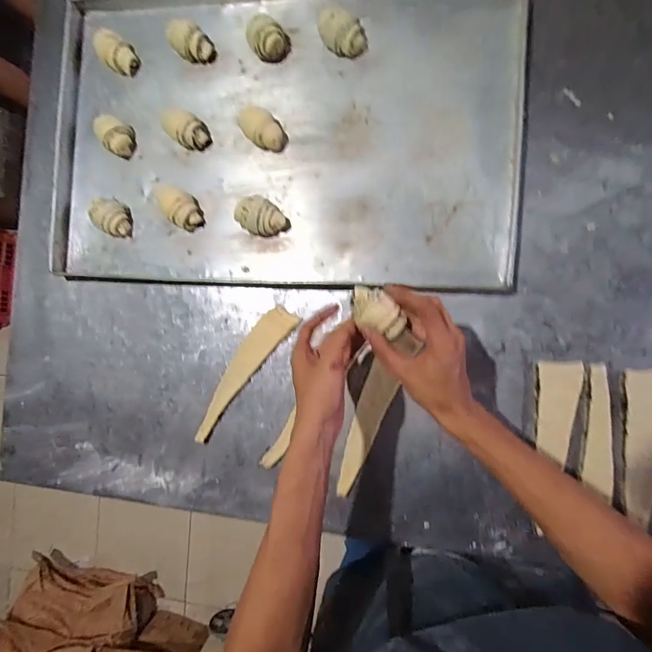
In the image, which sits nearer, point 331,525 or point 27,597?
point 331,525

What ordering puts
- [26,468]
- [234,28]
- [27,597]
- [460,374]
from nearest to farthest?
1. [460,374]
2. [234,28]
3. [26,468]
4. [27,597]

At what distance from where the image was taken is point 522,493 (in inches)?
14.14

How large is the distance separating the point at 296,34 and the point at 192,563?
163.9 centimetres

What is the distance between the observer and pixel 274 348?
1.895 feet

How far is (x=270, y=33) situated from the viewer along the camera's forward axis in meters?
0.540

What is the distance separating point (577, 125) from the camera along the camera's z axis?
1.685 ft

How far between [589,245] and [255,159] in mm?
482

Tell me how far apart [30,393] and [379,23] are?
0.786 meters

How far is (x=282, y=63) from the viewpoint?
0.572 metres

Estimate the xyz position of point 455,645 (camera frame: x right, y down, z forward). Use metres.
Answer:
(0.110, 0.272, 0.326)

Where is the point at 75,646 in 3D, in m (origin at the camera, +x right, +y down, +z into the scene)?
(-0.733, 0.938, 1.125)

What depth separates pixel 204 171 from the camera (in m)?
0.597

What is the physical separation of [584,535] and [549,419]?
0.642ft

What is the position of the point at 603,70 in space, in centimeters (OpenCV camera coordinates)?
(36.7, -33.8, 50.8)

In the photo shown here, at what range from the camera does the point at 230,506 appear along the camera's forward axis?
58.7cm

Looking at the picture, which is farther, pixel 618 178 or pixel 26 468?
pixel 26 468

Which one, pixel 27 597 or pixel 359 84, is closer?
pixel 359 84

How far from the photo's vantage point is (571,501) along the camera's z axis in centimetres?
34.0

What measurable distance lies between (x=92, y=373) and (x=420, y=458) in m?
0.528

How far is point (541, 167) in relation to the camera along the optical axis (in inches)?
20.31

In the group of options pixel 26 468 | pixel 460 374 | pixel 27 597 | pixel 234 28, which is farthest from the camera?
pixel 27 597

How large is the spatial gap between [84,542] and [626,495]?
5.805ft
